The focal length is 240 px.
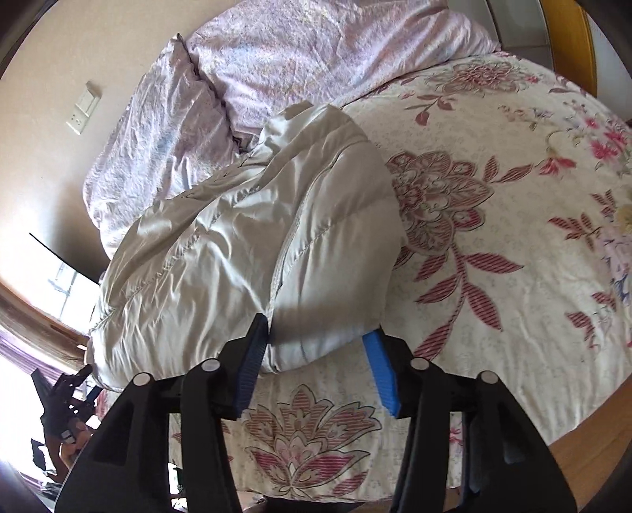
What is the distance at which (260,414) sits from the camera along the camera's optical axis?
157 millimetres

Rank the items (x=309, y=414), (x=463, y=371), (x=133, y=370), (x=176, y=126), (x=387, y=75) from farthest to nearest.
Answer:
(x=176, y=126), (x=387, y=75), (x=133, y=370), (x=309, y=414), (x=463, y=371)

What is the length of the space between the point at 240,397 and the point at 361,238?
8.4 cm

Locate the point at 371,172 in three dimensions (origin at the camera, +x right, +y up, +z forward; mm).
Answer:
(31, 46, 126)

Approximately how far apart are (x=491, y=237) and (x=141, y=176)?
0.669m

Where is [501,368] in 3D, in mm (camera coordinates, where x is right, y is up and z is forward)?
(104, -63, 96)

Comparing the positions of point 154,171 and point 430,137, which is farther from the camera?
point 154,171

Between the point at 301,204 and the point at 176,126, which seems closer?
the point at 301,204

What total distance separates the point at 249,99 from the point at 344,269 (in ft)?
1.370

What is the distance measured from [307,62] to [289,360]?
43.5 centimetres

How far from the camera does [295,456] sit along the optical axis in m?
0.126

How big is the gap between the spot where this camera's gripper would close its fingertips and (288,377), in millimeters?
68

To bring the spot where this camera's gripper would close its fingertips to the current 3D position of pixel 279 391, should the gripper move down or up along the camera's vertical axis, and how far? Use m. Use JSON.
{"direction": "down", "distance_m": 0.066}

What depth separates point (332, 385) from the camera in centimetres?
14.6

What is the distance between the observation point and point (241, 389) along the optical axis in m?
0.069

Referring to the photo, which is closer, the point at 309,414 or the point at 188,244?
the point at 309,414

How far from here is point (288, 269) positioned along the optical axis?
0.119 meters

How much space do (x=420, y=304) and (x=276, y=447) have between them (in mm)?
146

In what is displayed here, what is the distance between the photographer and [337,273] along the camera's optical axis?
0.362 ft

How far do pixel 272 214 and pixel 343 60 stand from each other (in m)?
0.363

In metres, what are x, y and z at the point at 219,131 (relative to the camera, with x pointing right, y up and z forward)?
(-0.191, 0.247, 0.410)

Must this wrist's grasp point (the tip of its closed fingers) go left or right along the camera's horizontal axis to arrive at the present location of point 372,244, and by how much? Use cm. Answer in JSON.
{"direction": "right", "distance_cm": 2.5}

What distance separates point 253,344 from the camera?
0.305ft

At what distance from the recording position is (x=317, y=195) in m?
0.122

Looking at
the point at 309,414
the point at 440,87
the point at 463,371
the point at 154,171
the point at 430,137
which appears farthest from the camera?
the point at 154,171

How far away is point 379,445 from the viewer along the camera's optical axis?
108mm

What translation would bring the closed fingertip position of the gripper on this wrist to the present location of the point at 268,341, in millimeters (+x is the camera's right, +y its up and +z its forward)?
(-25, -7, -13)
